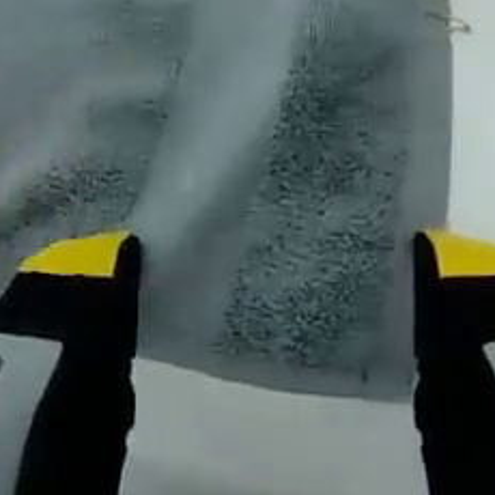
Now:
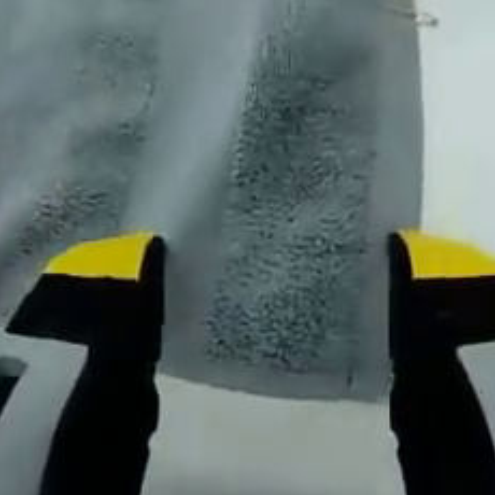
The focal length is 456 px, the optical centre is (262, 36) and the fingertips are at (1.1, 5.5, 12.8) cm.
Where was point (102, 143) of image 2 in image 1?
[121, 117]
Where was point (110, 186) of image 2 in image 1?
[128, 163]
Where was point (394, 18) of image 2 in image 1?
[430, 20]
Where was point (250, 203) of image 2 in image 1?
[279, 192]
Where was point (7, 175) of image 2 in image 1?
[13, 142]
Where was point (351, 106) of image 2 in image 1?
[385, 103]
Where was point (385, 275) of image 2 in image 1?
[410, 272]
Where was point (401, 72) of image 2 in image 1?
[434, 74]
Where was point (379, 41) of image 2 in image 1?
[415, 42]
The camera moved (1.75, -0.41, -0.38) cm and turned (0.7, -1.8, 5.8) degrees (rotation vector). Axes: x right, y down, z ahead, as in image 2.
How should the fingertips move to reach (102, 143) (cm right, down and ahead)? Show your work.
Match in image 1: (121, 117)
Lens distortion: too large to triangulate
Estimated depth ≈ 15.4 cm
Right of the camera ≈ -5.8 cm
Down from the camera ≈ 3.9 cm
Offset = (right, down, depth) - fingertips = (-5.8, 3.9, 15.4) - (1.1, 5.5, 12.8) = (-6.9, -1.6, 2.6) cm
Between the fingers? no
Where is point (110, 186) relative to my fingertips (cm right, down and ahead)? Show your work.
Match in image 1: (128, 163)
Lens distortion: too large to triangulate
Estimated depth ≈ 14.4 cm
Right of the camera ≈ -5.2 cm
Down from the camera ≈ 5.1 cm
Offset = (right, down, depth) - fingertips = (-5.2, 5.1, 14.4) - (1.1, 5.5, 12.8) = (-6.3, -0.4, 1.6) cm
Between the fingers? no
